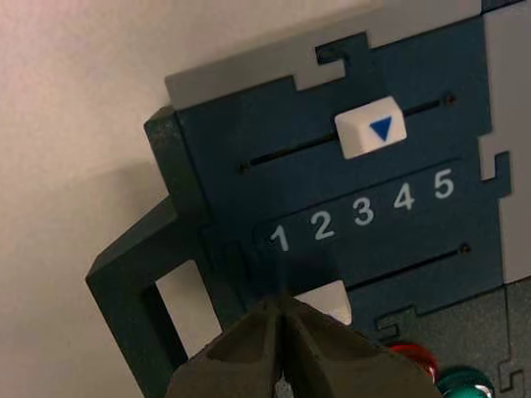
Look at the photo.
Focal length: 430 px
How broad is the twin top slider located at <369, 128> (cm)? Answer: 1.9
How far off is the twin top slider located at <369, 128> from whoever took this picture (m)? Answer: 0.121
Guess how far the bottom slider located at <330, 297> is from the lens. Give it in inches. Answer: 5.8
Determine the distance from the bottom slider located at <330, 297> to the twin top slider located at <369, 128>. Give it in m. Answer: 0.058
